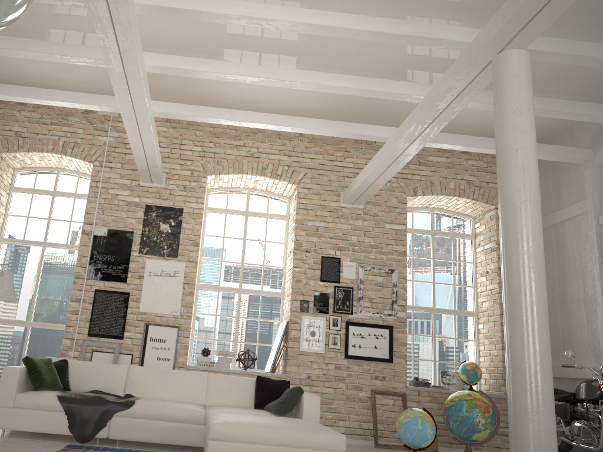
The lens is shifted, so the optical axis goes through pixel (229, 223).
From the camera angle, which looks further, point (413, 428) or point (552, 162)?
point (552, 162)

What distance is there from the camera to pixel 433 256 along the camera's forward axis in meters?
8.81

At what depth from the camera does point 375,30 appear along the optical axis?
5.04 meters

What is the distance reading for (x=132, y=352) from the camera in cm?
747

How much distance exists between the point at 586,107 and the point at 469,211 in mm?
2910

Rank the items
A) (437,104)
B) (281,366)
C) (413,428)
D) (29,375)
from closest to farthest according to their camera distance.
(437,104) → (29,375) → (413,428) → (281,366)

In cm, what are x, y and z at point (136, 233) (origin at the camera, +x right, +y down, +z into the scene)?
(-139, 16, 793)

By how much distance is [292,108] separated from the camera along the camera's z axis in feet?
26.5

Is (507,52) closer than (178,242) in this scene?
Yes

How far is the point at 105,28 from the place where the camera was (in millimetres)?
4383

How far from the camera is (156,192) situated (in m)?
8.11

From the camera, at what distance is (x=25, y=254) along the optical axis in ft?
27.7

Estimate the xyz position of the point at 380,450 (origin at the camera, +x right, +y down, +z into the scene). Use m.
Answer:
(1.99, 2.99, 6.90)

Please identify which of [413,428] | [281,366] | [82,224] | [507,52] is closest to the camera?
[507,52]

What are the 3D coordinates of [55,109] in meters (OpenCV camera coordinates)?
(-2.77, -1.82, 8.38)

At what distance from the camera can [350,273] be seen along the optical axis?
7.95 m

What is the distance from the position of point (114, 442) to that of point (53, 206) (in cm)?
440

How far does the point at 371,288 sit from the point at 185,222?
2.99m

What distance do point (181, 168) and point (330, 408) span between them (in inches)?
165

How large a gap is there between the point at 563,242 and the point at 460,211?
64.5 inches

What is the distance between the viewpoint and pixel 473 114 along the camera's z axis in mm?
7736

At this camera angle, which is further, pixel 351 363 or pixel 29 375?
pixel 351 363

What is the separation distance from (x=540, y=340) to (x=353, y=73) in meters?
4.78
